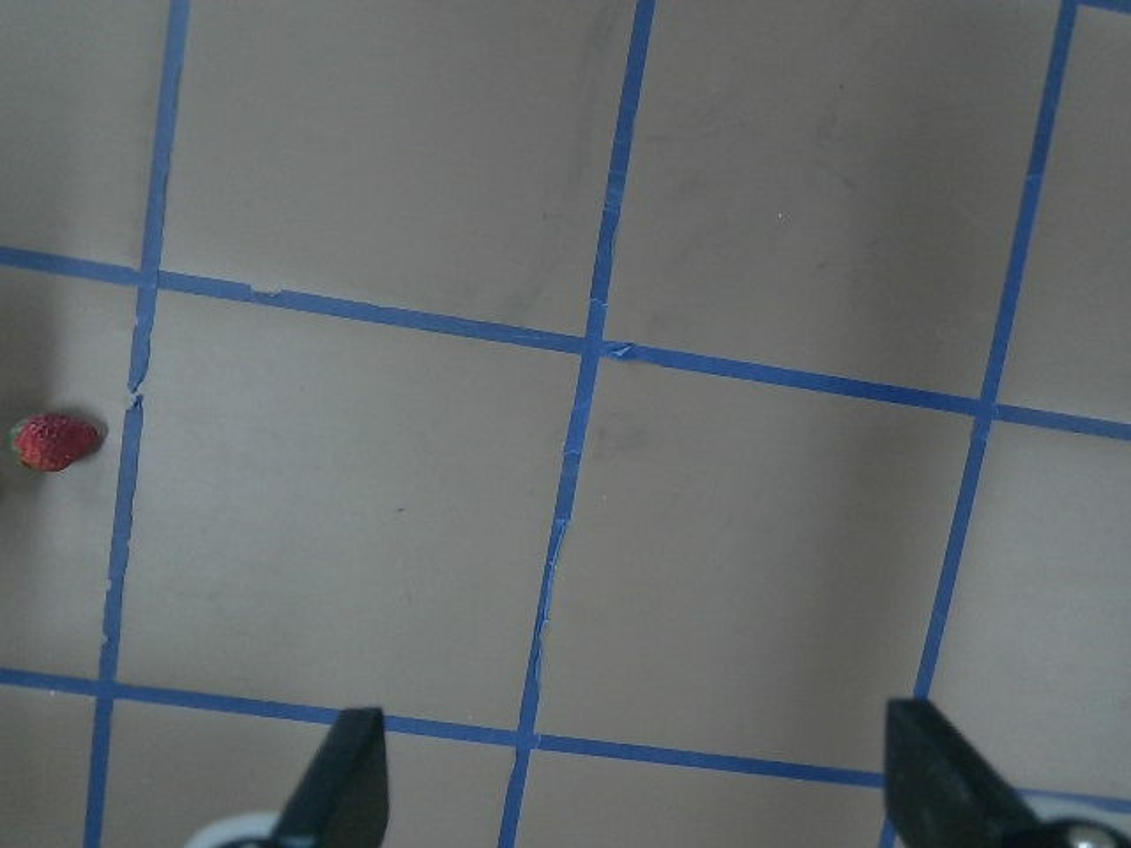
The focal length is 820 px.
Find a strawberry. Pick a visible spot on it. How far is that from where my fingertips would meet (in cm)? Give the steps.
Where the fingertips would meet: at (630, 722), depth ≈ 16.0 cm
Strawberry: at (48, 442), depth ≈ 42.3 cm
Forward = object depth − fingertip depth = 42.3 − 16.0 = 26.3 cm
Right of the fingertips ≈ -28.1 cm
Down from the fingertips ≈ -5.0 cm
Total distance = √(forward² + right² + down²) = √(26.3² + (-28.1)² + (-5.0)²) = 38.8 cm
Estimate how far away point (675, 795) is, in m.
0.500
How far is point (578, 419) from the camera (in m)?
0.466
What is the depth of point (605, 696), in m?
0.488
